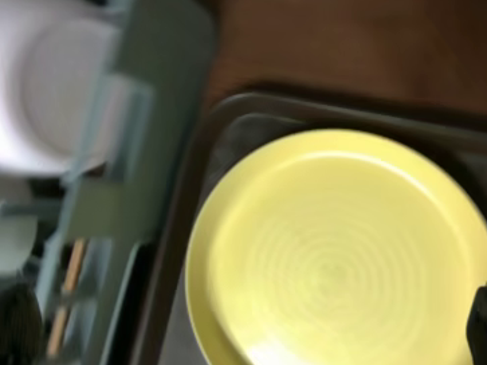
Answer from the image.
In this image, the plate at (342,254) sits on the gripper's right.
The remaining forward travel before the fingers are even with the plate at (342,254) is 148 mm.
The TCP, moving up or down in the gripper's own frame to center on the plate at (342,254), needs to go 89 mm down.
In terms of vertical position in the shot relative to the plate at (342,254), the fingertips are further down.
